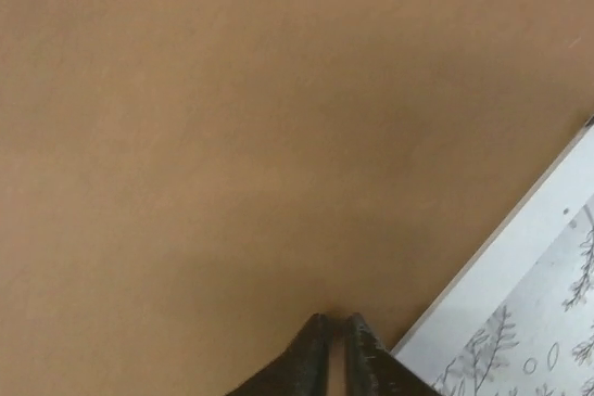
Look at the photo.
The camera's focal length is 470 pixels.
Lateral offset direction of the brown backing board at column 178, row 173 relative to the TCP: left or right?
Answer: left
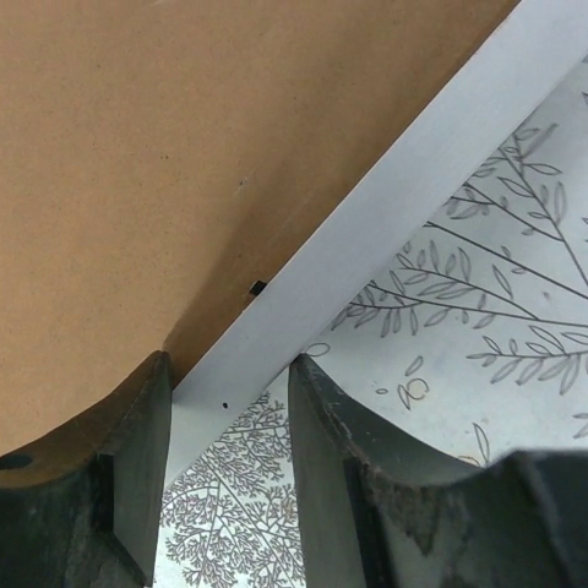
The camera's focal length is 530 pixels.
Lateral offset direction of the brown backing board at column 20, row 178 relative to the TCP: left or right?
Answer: left
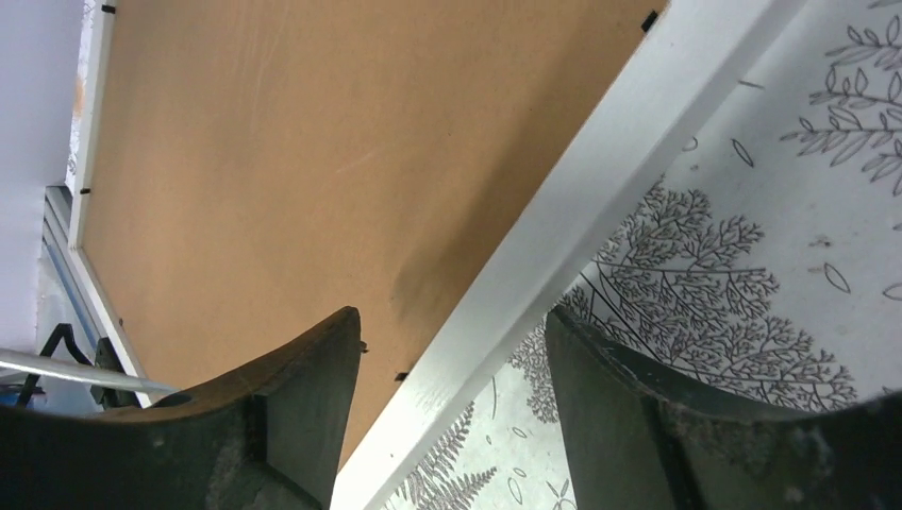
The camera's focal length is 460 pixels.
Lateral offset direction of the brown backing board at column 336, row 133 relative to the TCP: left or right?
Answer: left
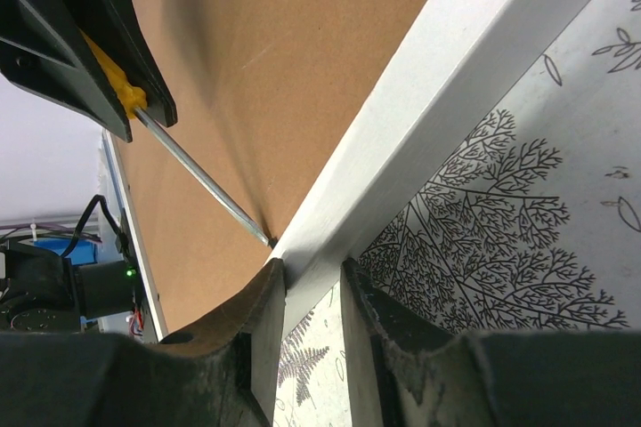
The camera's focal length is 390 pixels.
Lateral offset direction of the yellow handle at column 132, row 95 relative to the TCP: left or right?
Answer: left
